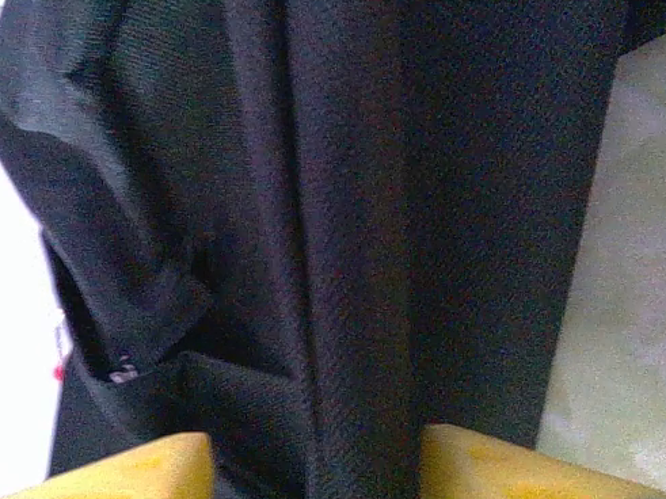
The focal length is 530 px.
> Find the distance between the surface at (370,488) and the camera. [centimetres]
~8.7cm
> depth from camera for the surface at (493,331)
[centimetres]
~11.5cm
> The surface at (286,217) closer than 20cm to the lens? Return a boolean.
true
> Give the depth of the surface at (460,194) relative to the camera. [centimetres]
~10.8cm
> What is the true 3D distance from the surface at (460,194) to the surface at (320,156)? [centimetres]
~4.3cm
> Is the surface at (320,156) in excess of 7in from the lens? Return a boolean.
false
